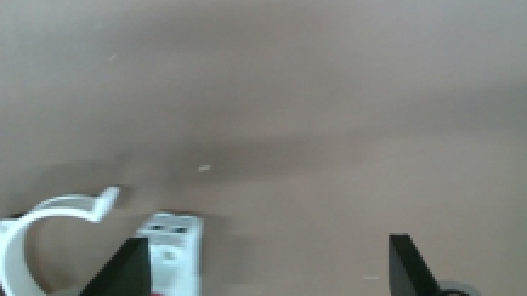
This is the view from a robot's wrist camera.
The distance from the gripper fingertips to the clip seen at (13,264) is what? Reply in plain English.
Straight-line range from the fingertips to the clip seen at (13,264): 27.4 cm.
